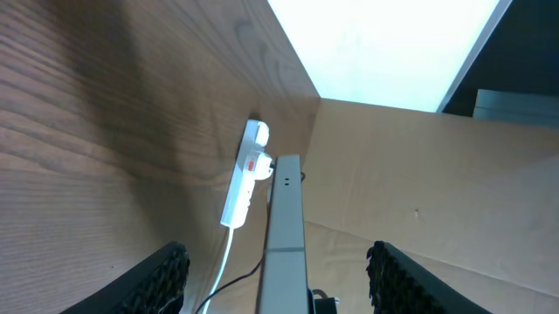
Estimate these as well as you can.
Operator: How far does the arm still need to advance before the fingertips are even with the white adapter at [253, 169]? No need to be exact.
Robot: 37 centimeters
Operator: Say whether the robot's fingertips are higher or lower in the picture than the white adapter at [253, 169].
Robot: lower
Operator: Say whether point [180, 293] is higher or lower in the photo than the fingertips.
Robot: lower
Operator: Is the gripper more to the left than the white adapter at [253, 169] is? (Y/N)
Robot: N
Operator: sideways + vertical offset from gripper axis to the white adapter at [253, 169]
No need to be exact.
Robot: 5 centimeters to the left, 17 centimeters down
